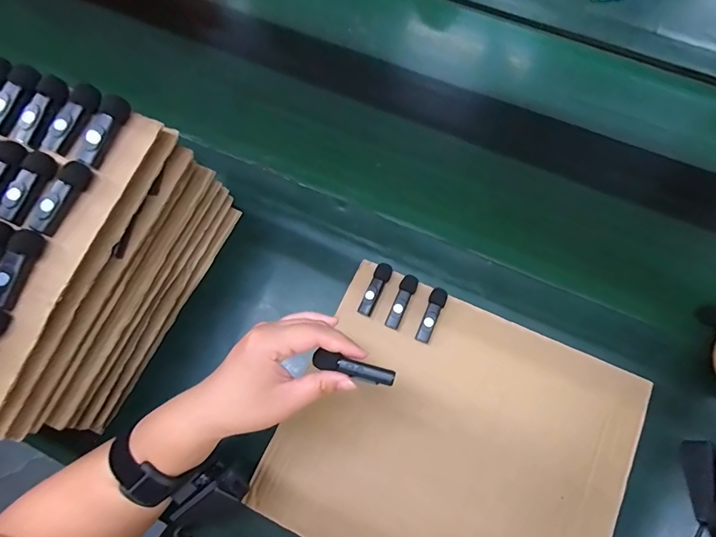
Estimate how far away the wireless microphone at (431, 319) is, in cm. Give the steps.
Edge pixels: (442, 288), (420, 342)
Real span parallel to the image plane: about 6.6 cm
Span in pixels = sqrt((442 - 420)^2 + (342 - 288)^2) = 58 px
Focal length: about 400 px
Distance = focal length * real span / span in pixels = 400 * 6.6 / 58 = 45.5 cm
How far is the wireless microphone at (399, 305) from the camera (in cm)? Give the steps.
Edge pixels: (412, 275), (391, 328)
Real span parallel to the image plane: about 6.6 cm
Span in pixels = sqrt((412 - 391)^2 + (328 - 275)^2) = 57 px
Distance = focal length * real span / span in pixels = 400 * 6.6 / 57 = 46.3 cm
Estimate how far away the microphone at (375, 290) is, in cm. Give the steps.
Edge pixels: (387, 263), (361, 315)
Real span parallel to the image plane: about 6.7 cm
Span in pixels = sqrt((387 - 361)^2 + (315 - 263)^2) = 58 px
Distance = focal length * real span / span in pixels = 400 * 6.7 / 58 = 46.2 cm
